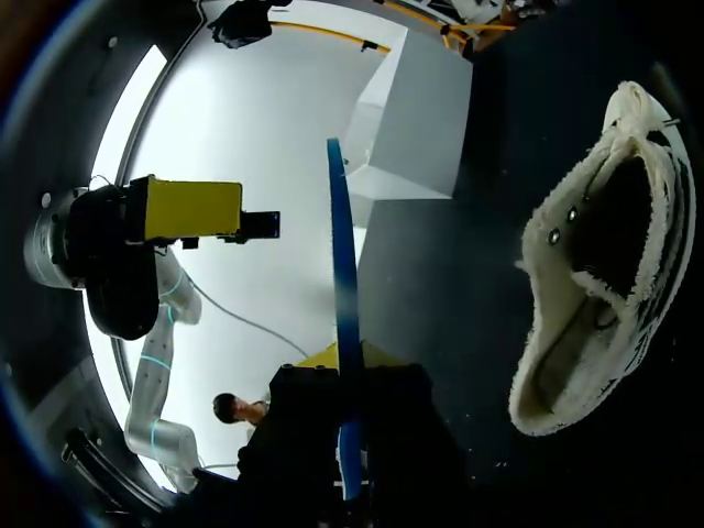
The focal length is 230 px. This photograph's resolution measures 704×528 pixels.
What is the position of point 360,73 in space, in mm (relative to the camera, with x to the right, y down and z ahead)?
(57, -1457, 1369)

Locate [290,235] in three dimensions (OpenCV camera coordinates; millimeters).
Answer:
(-405, -164, 1479)

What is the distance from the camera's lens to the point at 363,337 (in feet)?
1.810

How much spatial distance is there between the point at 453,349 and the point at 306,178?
55.99 inches

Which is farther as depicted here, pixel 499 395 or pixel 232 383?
pixel 232 383

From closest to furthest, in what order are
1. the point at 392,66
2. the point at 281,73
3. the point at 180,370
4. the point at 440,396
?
the point at 440,396 < the point at 392,66 < the point at 281,73 < the point at 180,370

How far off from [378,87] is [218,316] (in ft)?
5.386

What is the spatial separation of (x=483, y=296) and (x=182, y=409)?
2.516 meters

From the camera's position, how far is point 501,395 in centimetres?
16.5

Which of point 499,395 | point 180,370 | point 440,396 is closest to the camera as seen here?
point 499,395

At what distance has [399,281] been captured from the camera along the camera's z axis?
0.438m

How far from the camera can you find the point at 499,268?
0.705 ft

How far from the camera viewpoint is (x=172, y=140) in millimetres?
1161

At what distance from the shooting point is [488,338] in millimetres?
206

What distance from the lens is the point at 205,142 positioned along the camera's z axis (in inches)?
48.90

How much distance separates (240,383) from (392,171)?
190.9 cm

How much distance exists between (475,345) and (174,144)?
6.517 feet

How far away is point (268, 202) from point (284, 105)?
2.370ft

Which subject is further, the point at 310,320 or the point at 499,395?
the point at 310,320

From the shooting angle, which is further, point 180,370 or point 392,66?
point 180,370

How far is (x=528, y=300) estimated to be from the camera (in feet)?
0.558

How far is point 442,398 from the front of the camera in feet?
0.793

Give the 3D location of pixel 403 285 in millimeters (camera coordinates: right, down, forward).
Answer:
(93, 45, 423)
